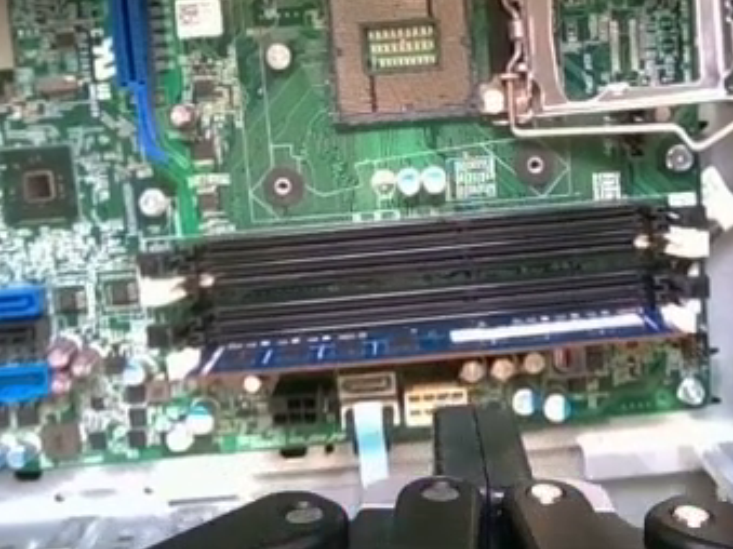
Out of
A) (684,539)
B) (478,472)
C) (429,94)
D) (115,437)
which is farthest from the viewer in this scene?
(115,437)

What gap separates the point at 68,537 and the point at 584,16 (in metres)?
0.22

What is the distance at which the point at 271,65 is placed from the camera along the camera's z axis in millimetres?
248

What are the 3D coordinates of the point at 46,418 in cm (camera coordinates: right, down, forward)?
(-9.8, 4.3, 27.1)

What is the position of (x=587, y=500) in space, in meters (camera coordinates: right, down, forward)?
(0.030, 0.031, 0.118)

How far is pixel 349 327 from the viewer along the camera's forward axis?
256mm

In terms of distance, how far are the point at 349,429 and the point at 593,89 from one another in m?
0.12

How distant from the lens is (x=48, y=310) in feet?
0.87

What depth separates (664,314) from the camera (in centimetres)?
24.2

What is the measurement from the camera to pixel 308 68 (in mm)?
248

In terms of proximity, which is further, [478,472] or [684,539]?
[478,472]

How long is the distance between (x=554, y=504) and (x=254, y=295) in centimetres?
15.4

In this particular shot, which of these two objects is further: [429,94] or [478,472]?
[429,94]

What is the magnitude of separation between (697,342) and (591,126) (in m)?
0.07

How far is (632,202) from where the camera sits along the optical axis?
24.9 centimetres

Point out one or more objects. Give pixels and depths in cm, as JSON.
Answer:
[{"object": "ram", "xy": [433, 340], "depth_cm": 24.3}]

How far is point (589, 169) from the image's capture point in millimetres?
250

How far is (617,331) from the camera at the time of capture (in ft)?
0.76
